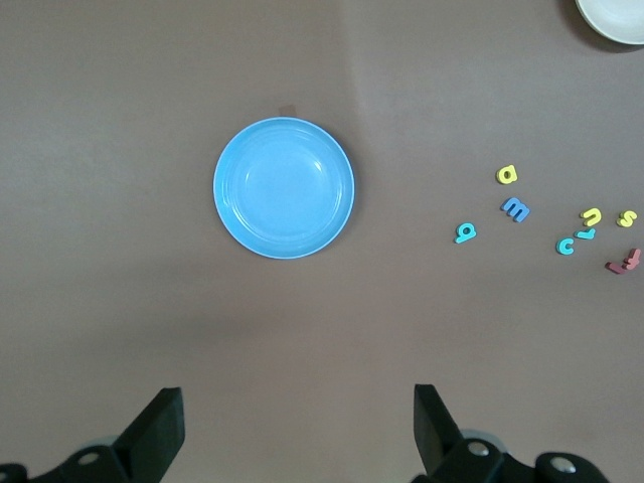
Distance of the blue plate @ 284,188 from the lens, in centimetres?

56.8 cm.

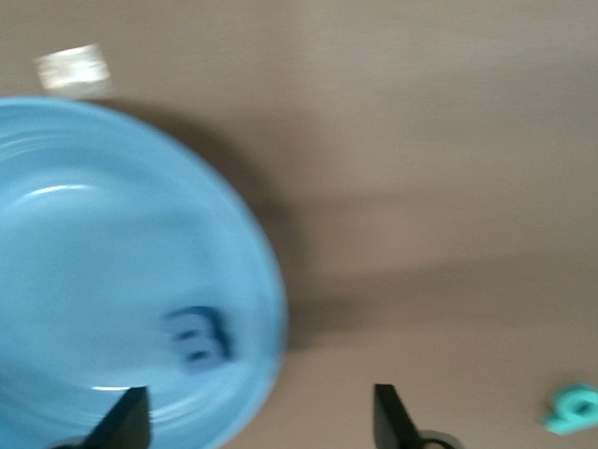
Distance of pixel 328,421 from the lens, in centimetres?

23.7 cm.

